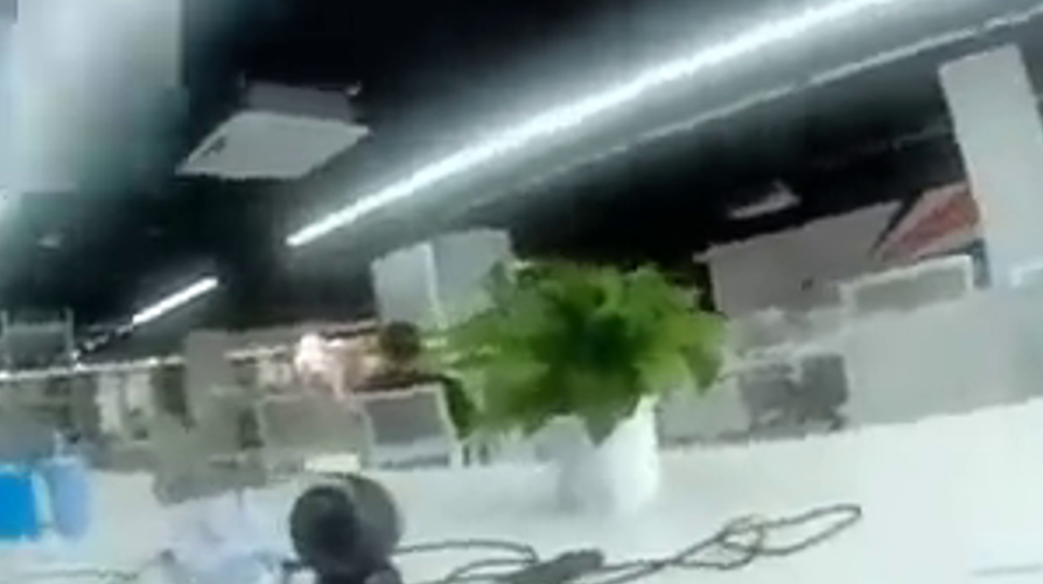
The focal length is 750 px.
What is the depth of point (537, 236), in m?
5.38
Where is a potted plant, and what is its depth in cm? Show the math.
Position in the image: (575, 351)
Endpoints: (536, 431), (667, 280)
Size in pixels = sqrt((667 - 536)^2 + (431 - 280)^2) = 200 px
Real size ≈ 24.5 cm
Depth = focal length * real size / size in pixels = 750 * 24.5 / 200 = 91.9 cm
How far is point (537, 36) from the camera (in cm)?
362.6
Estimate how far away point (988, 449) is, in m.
0.69
